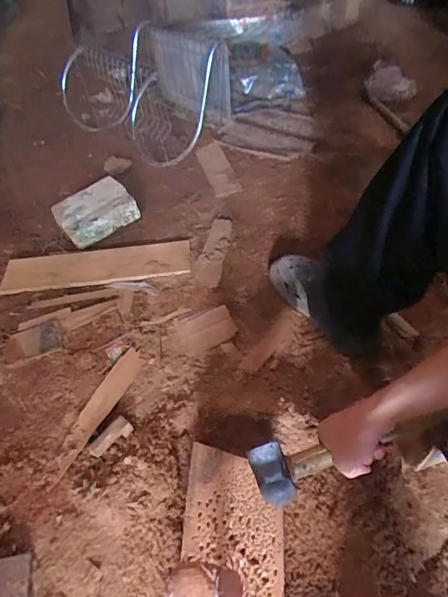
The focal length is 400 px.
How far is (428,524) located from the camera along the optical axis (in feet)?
1.814

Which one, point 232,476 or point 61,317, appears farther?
point 61,317

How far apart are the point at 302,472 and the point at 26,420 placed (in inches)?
19.08

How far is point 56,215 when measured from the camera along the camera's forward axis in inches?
36.91

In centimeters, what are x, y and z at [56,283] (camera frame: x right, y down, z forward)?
(-36.3, -3.2, 87.1)

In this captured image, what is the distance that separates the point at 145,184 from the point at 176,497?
76.2 cm

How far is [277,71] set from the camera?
1537mm

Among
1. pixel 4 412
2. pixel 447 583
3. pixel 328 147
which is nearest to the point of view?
pixel 447 583

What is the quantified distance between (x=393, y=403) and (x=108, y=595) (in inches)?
16.79

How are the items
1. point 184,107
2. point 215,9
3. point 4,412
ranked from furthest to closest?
point 215,9 → point 184,107 → point 4,412

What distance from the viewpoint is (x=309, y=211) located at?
101.6cm

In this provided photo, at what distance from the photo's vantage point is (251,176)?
108.9 cm

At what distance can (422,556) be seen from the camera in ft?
1.738

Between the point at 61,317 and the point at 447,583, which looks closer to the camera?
the point at 447,583

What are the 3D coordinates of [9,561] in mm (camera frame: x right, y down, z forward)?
(-283, 347, 530)

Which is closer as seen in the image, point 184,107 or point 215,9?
point 184,107

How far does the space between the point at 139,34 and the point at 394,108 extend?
95.0 centimetres

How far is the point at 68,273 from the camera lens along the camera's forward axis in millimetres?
889

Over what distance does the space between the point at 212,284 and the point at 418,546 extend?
55.7 cm

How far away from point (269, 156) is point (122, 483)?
2.982 ft

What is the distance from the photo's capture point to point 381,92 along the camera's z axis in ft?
4.652

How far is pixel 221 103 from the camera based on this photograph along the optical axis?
4.123ft

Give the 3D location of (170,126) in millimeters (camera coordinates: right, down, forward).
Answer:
(-165, -531, 1237)
